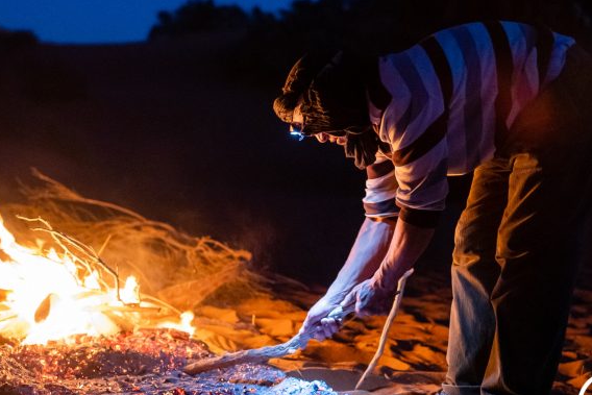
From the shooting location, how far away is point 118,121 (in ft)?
42.6

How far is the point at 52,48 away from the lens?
2068 centimetres

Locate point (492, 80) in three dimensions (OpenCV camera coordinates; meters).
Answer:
(0.70, -0.42, 2.52)

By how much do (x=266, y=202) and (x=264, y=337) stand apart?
161 inches

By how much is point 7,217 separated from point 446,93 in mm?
4528

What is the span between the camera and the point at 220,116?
1466 cm

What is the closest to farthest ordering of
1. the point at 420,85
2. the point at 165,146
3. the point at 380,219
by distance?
1. the point at 420,85
2. the point at 380,219
3. the point at 165,146

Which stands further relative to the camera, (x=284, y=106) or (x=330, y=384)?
(x=330, y=384)

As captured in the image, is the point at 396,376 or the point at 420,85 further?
the point at 396,376

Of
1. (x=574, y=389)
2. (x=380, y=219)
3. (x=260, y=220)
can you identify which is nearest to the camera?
(x=380, y=219)

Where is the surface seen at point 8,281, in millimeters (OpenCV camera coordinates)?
(-1552, 456, 3739)

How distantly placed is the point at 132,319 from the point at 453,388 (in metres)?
1.86

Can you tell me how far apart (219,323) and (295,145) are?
9.01m

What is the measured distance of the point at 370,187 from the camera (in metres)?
3.05

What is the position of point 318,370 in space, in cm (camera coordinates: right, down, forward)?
(12, 92, 367)

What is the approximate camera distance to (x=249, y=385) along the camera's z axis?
10.6ft

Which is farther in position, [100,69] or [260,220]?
[100,69]

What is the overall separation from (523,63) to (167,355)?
6.99 feet

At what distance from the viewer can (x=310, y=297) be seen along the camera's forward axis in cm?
541

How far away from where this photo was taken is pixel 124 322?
384cm

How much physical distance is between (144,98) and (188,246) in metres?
10.6

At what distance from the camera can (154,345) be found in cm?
352

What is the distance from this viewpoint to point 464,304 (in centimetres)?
305
